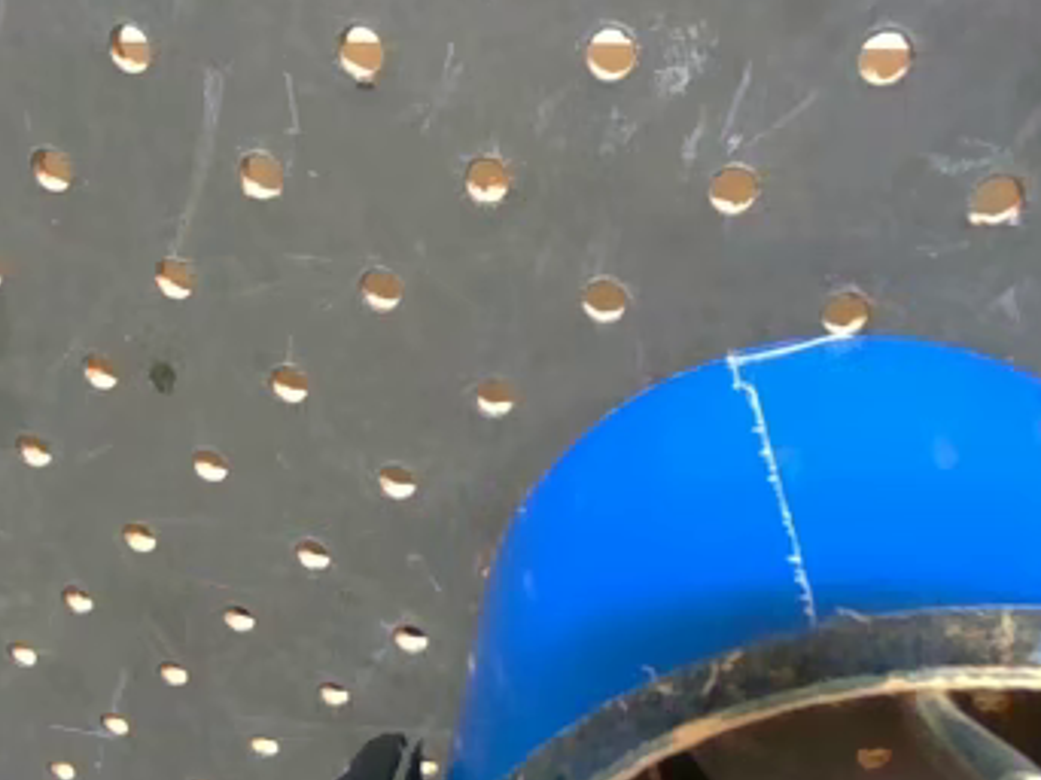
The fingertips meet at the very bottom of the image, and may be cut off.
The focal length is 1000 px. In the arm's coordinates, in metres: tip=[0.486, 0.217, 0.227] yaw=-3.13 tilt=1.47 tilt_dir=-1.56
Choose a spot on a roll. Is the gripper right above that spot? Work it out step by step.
Roll: at (862, 543)
Going straight down, the gripper lands at: (524, 748)
Gap right in the picture ≈ 0.027 m
Gap up in the picture ≈ -0.007 m (as if seen from straight overhead; perspective puts the point's pixel above the landing spot)
Picture right, in the arm's axes = (cos(yaw), sin(yaw)) = (cos(-3.13), sin(-3.13)) = (-1.000, -0.012)
Picture up, in the arm's axes = (-sin(yaw), cos(yaw)) = (0.012, -1.000)
Move = gap right · picture right + gap up · picture up = 0.027 · (-1.000, -0.012) + (-0.007) · (0.012, -1.000) = (-0.027, 0.007) m
Goal = tip + move = (0.486, 0.217) + (-0.027, 0.007) = (0.459, 0.224) m
Length of the move = √((-0.027)² + 0.007²) = 0.028 m
Lined up (within 0.02 m)? 0.028 ≥ 0.02, so no
